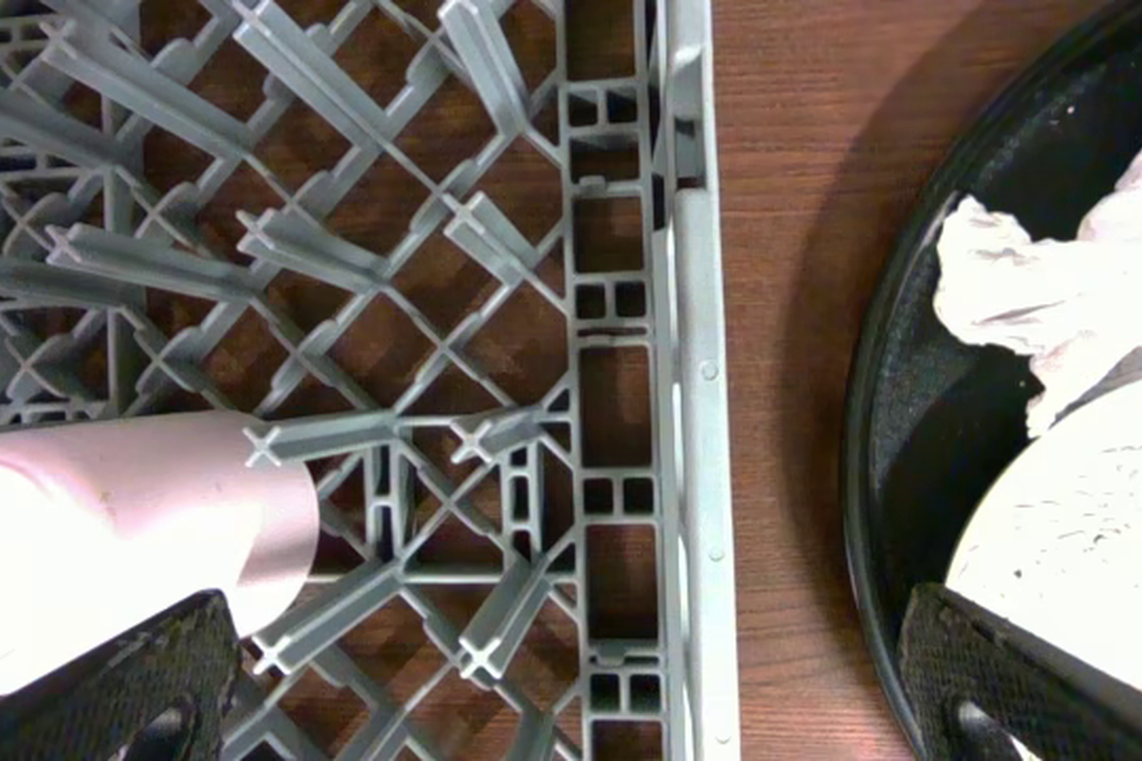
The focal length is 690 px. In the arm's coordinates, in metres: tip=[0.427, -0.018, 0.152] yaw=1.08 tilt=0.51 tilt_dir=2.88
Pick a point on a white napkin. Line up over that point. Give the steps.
White napkin: pixel (1088, 303)
Where the gripper would land: (621, 498)
Error right in the picture ≈ 0.142 m
Error up in the picture ≈ 0.065 m
Picture right, in the arm's axes = (cos(yaw), sin(yaw)) = (cos(1.08), sin(1.08)) = (0.471, 0.882)
Picture up, in the arm's axes = (-sin(yaw), cos(yaw)) = (-0.882, 0.471)
Move = error right · picture right + error up · picture up = 0.142 · (0.471, 0.882) + 0.065 · (-0.882, 0.471) = (0.010, 0.156) m
Target = tip + move = (0.427, -0.018) + (0.010, 0.156) = (0.437, 0.138) m
Length of the move = √(0.010² + 0.156²) = 0.156 m
Lined up before the move (within 0.02 m)? 0.156 ≥ 0.02, so no
